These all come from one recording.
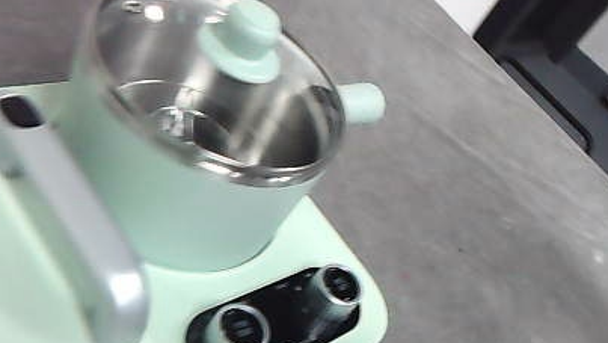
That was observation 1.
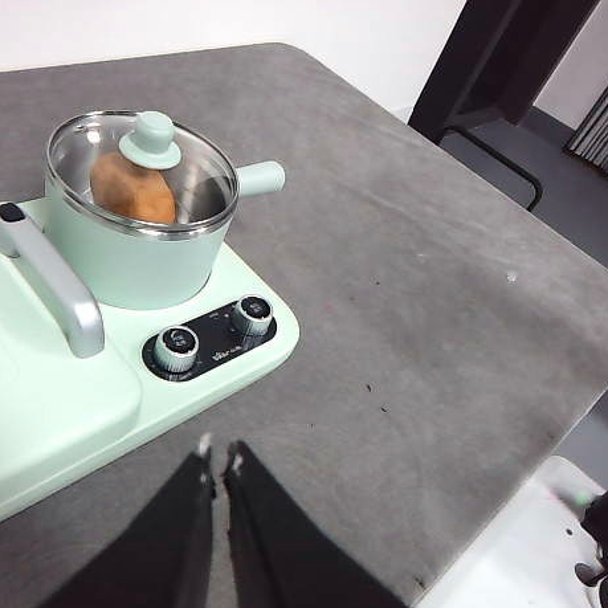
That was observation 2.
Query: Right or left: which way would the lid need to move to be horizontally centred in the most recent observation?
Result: right
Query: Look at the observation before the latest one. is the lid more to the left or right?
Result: left
